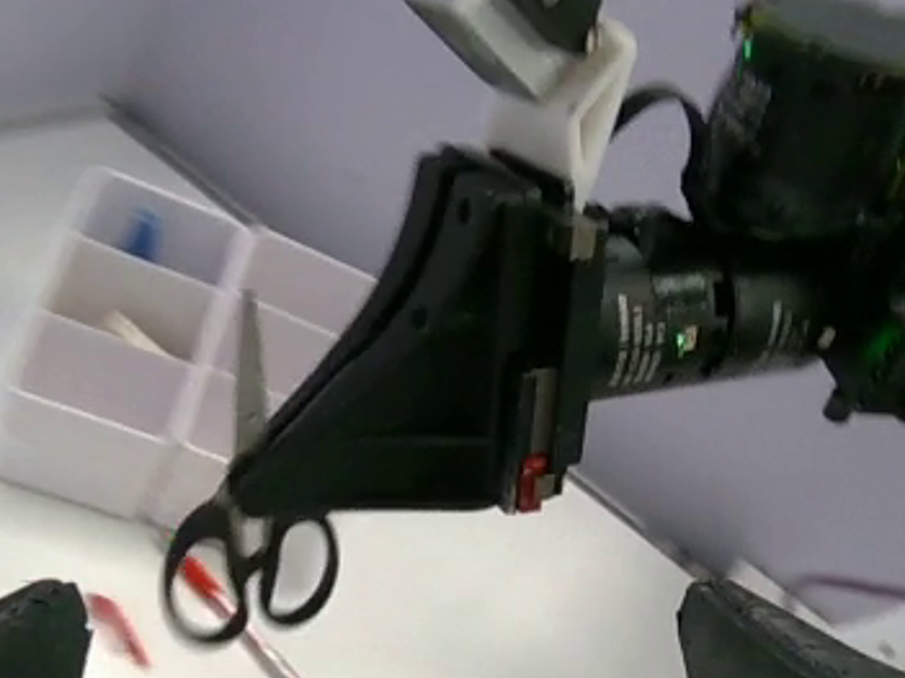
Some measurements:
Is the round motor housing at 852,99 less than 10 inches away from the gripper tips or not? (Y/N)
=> Y
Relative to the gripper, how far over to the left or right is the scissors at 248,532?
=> left by 47 millimeters
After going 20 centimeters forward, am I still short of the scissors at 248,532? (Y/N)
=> N
